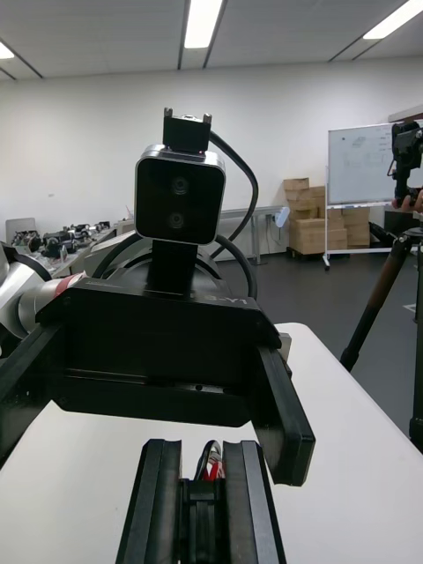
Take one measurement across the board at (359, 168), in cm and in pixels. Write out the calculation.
Real size ≈ 94.3 cm
Endpoints: (358, 127), (361, 202)
Size in pixels = √((361 − 358)² + (202 − 127)²) = 75 px
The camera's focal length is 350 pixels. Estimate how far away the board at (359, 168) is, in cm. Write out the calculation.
Depth = focal length × real size / size in pixels = 350 × 94.3 / 75 = 440.1 cm
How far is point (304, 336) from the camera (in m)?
1.061
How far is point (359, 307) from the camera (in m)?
3.421
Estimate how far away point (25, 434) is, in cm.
70.7
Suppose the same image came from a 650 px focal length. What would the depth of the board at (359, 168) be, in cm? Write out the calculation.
Depth = focal length × real size / size in pixels = 650 × 94.3 / 75 = 817.3 cm
